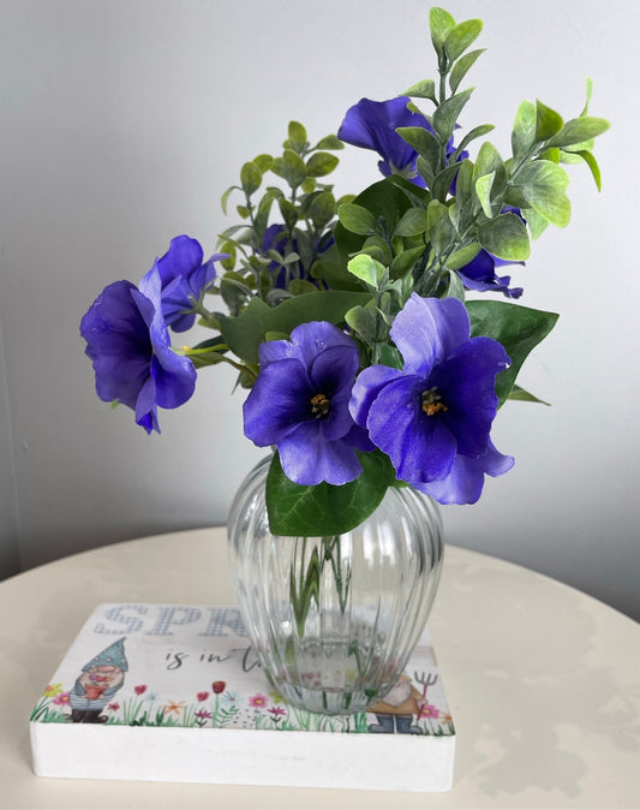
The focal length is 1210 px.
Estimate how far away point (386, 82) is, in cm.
84.8
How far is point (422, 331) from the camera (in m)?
0.499
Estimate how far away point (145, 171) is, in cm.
88.9
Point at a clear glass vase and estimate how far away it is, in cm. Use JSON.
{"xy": [336, 596], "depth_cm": 62.2}
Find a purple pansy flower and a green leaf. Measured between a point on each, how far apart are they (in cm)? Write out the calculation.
Purple pansy flower: pixel (436, 401), depth: about 51.4 cm
Green leaf: pixel (283, 319), depth: about 55.9 cm
Difference across the image: about 7.6 cm
Depth difference = 55.9 - 51.4 = 4.5 cm
Distance = sqrt(difference across the image^2 + depth difference^2) = sqrt(7.6^2 + 4.5^2) = 8.8 cm
